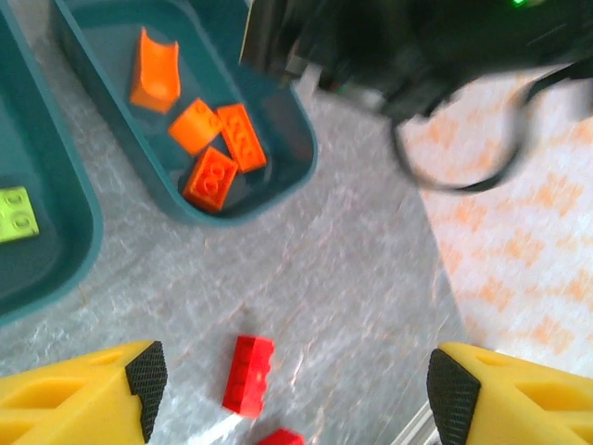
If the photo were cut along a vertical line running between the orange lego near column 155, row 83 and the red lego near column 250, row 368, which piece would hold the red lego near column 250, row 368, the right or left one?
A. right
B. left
A
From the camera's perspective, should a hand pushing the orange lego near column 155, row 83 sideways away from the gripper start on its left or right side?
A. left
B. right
B
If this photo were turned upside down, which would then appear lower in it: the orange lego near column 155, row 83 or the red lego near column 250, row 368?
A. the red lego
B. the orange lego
B
